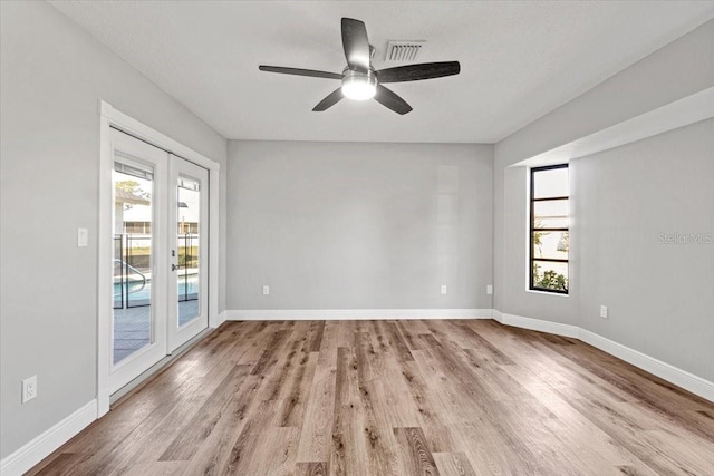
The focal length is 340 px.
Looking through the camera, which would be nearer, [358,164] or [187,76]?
[187,76]

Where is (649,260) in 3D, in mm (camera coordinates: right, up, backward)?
(2795, -213, -3246)

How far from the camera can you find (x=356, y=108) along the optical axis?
366 cm

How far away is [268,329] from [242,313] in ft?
2.18

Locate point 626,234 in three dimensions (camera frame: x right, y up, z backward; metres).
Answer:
(2.78, 0.03, -3.50)

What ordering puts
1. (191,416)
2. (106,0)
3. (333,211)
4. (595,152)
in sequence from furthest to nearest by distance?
(333,211), (595,152), (191,416), (106,0)

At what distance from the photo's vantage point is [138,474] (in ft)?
5.94

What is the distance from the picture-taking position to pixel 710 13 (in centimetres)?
209

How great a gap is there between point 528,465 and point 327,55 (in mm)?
2988

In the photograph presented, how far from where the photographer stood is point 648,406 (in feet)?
8.28

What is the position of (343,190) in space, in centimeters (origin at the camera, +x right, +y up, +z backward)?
(-21, 71, -500)

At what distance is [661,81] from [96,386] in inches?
180

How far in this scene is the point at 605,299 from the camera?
376 centimetres

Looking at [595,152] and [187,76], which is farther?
[595,152]

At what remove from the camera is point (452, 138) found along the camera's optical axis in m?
4.80

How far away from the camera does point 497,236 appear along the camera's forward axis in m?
4.99

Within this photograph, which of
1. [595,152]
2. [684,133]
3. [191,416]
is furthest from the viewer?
[595,152]

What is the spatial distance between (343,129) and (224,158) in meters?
1.79

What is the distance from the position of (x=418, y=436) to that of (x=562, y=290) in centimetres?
323

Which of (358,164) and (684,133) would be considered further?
(358,164)

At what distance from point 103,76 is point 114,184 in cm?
79

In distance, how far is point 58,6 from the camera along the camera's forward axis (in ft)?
6.63

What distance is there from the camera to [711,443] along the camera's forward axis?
6.86 feet
